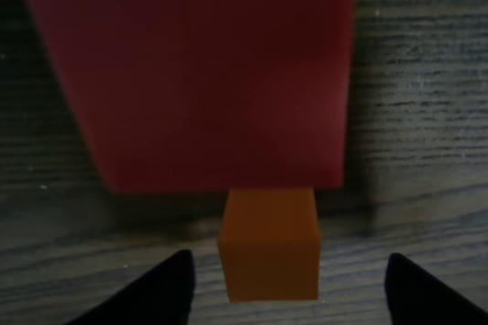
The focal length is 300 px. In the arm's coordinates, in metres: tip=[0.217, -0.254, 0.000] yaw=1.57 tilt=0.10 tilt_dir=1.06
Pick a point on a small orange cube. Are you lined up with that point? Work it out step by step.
Small orange cube: at (270, 235)
Spot straight below the gripper: (285, 239)
Error right in the image ≈ -0.004 m
Error up in the image ≈ 0.028 m
Image right, in the arm's axes = (cos(yaw), sin(yaw)) = (cos(1.57), sin(1.57)) = (0.001, 1.000)
Image up, in the arm's axes = (-sin(yaw), cos(yaw)) = (-1.000, 0.001)
Move = error right × image right + error up × image up = -0.004 × (0.001, 1.000) + 0.028 × (-1.000, 0.001) = (-0.028, -0.004) m
Goal = tip + move = (0.217, -0.254) + (-0.028, -0.004) = (0.189, -0.258) m
Length of the move = √((-0.028)² + (-0.004)²) = 0.028 m
Lined up (within 0.02 m)? 0.028 ≥ 0.02, so no
